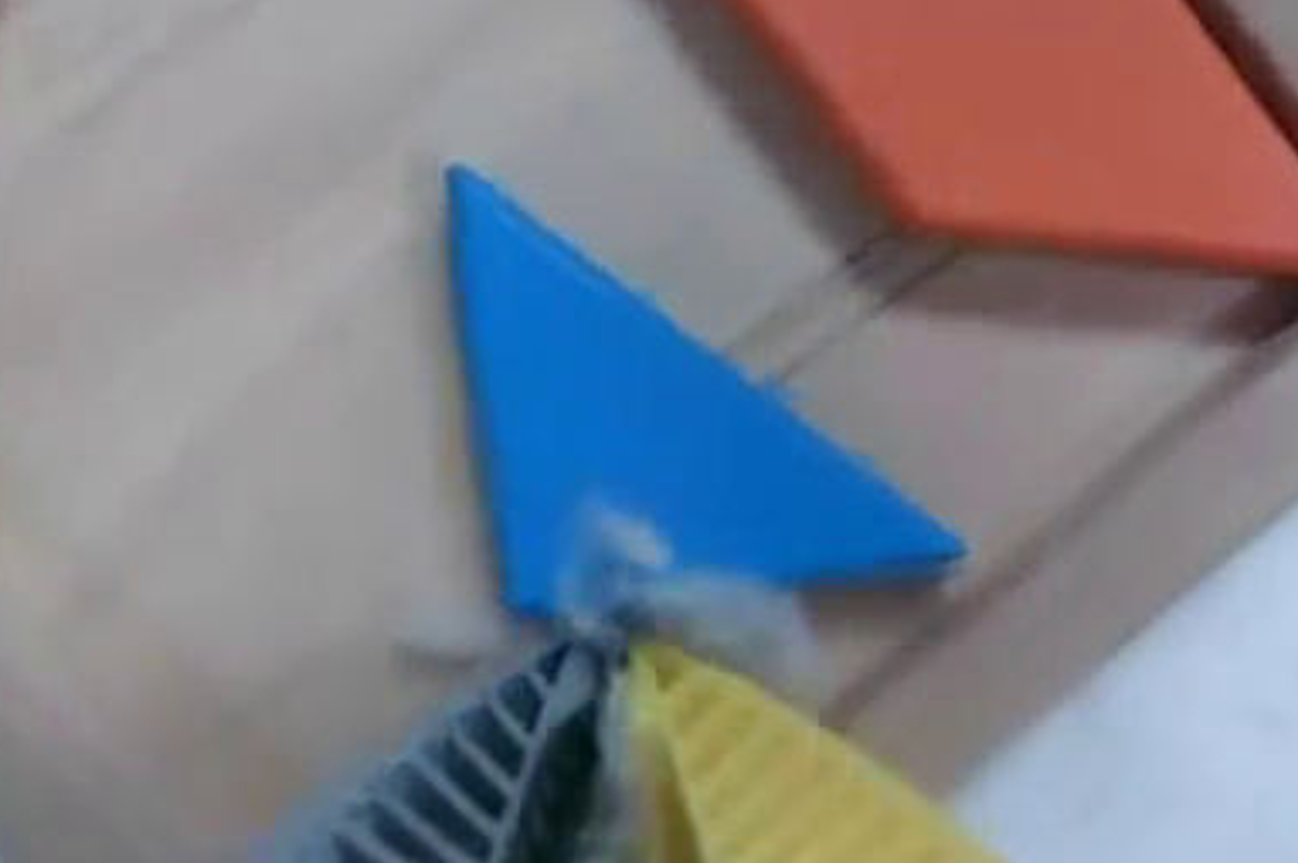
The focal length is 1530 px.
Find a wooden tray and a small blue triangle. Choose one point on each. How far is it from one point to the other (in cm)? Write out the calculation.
Wooden tray: at (66, 419), depth ≈ 11.8 cm
Small blue triangle: at (599, 409), depth ≈ 11.6 cm
Difference in the image plane ≈ 4.1 cm
Depth difference = 11.8 − 11.6 = 0.2 cm
Total distance = √(difference in the image plane² + depth difference²) = √(4.1² + 0.2²) = 4.1 cm
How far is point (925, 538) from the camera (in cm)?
11.7
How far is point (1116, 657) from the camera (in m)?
0.12
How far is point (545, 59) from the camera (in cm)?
11.7
